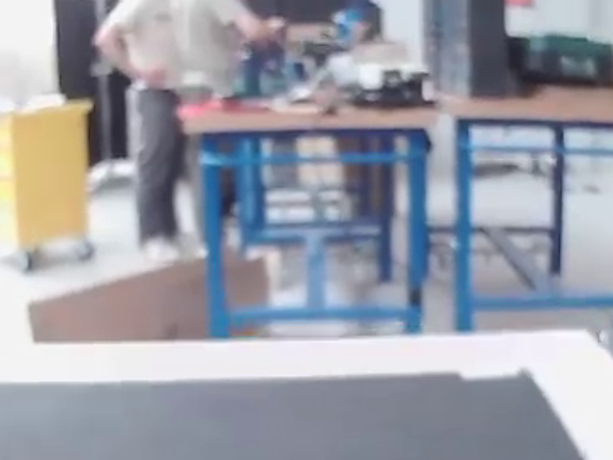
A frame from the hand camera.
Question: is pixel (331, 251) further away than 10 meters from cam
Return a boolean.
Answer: False

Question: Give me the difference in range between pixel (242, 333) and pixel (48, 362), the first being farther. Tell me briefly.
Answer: Relative to pixel (48, 362), pixel (242, 333) is further back by 2.36 meters.

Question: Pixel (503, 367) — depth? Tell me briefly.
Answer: The camera's distance to pixel (503, 367) comes out to 1.04 meters.

